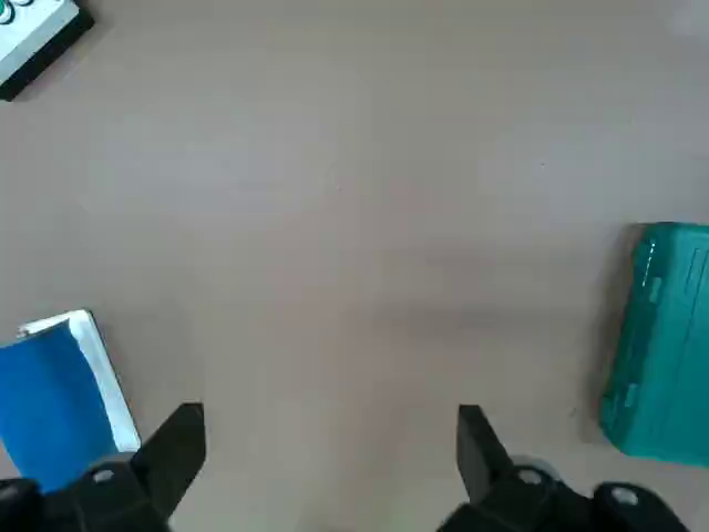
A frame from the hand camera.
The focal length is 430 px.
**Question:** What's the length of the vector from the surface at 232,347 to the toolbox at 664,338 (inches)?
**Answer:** 24.8

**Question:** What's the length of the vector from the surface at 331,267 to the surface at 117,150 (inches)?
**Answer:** 13.9

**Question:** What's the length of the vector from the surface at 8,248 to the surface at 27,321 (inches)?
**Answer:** 4.5

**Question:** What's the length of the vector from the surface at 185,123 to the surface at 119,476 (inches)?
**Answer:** 23.9

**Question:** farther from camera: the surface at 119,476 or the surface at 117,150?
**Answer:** surface at 117,150

